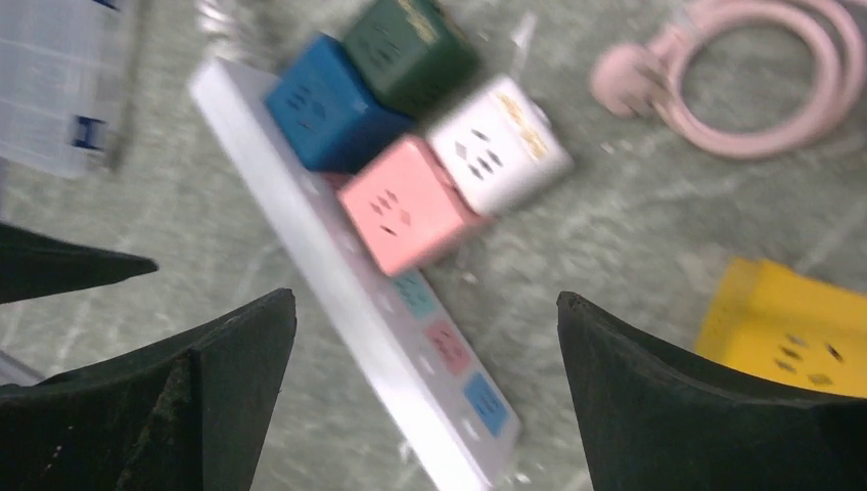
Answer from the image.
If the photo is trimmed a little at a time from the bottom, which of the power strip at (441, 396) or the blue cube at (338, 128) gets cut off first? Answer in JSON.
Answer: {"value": "the power strip"}
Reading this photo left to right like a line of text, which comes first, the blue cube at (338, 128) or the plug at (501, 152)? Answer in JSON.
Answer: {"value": "the blue cube"}
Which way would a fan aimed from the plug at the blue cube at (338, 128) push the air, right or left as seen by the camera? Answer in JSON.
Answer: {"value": "left"}
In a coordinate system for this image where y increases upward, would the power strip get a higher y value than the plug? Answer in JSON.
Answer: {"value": "no"}
